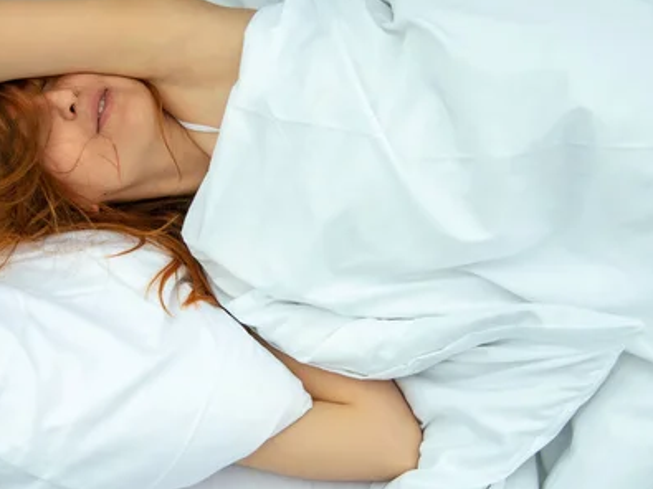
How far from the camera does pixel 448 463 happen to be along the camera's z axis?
0.97m

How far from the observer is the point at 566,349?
91 cm

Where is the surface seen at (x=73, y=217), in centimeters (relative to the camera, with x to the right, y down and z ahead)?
(-27, -3, 102)

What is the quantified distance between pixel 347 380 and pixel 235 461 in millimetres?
145

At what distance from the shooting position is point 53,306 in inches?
36.4

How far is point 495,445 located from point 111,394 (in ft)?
1.22

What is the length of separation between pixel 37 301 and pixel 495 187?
0.45 meters

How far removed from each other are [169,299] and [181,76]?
0.23m

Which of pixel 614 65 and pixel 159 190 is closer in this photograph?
pixel 614 65

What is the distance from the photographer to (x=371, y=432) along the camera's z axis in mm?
980

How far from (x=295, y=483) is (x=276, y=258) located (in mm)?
236

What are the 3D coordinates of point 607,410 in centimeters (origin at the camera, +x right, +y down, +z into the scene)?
(26, 15, 93)

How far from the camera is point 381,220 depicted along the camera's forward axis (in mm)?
940

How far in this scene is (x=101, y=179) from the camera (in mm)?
980

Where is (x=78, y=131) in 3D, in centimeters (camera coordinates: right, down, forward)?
(-25, -11, 96)

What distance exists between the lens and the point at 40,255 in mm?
987

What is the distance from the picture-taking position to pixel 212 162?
960 millimetres

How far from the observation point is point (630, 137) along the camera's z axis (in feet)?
2.82

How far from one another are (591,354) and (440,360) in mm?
145
